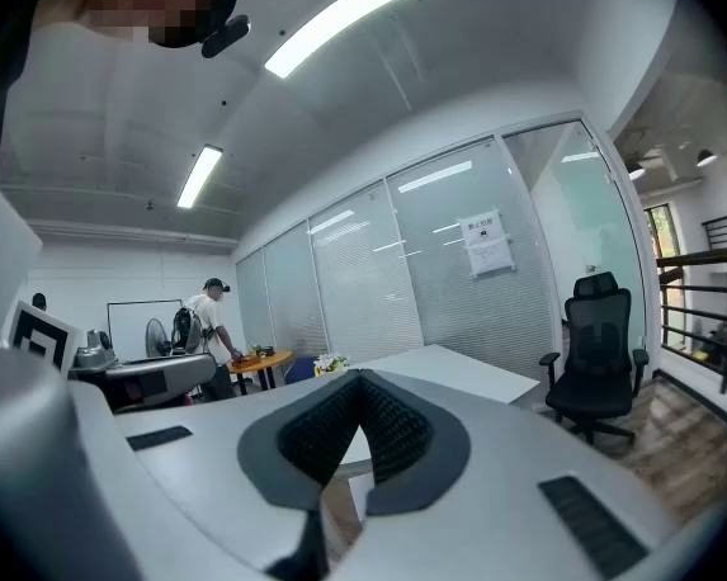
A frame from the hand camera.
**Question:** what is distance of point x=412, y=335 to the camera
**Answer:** ~1730 millimetres.

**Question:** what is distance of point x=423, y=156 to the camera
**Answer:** ~1536 millimetres.

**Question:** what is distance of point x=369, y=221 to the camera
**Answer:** ~1901 millimetres.

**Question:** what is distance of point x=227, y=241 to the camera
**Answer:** ~3221 millimetres.

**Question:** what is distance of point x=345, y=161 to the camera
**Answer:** ~2012 millimetres.

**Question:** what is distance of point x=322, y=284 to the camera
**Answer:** ~2271 millimetres.

